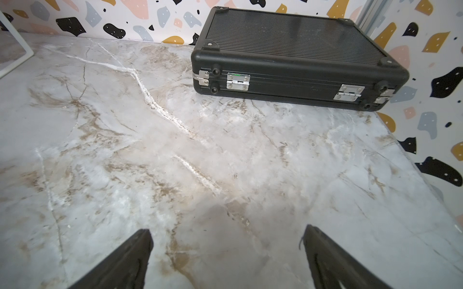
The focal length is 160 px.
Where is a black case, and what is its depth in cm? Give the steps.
Location: (296, 57)
Edges: (194, 48), (407, 70)
Span in pixels = sqrt((407 - 194)**2 + (70 - 48)**2) = 214 px
True span ~ 28.5 cm
Distance = focal length * true span / span in pixels = 160 * 28.5 / 214 = 21.3 cm
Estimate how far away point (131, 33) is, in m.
0.39
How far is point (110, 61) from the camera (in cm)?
30.5
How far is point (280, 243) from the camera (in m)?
0.14
